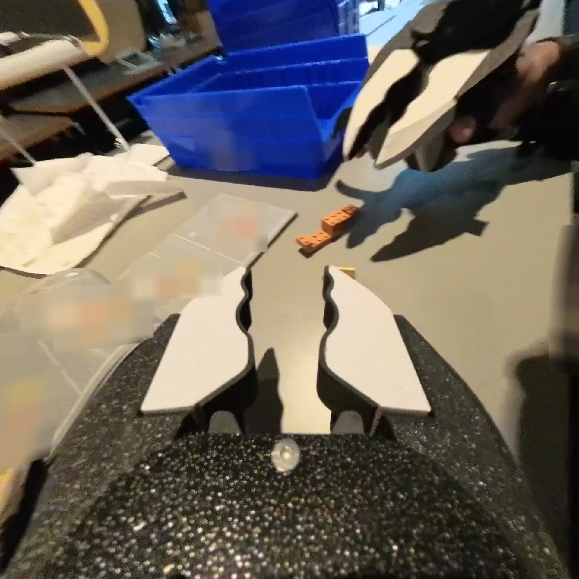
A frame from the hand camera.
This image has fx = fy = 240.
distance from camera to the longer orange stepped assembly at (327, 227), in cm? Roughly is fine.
Approximately 24 centimeters
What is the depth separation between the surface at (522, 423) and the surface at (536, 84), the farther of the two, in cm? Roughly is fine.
Approximately 6 centimeters
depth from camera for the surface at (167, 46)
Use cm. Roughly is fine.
Approximately 183 centimeters
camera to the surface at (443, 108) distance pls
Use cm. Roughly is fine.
Approximately 15 centimeters
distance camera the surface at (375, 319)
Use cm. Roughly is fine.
Approximately 9 centimeters
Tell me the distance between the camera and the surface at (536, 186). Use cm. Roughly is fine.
Approximately 25 centimeters
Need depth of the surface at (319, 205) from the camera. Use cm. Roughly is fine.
Approximately 29 centimeters
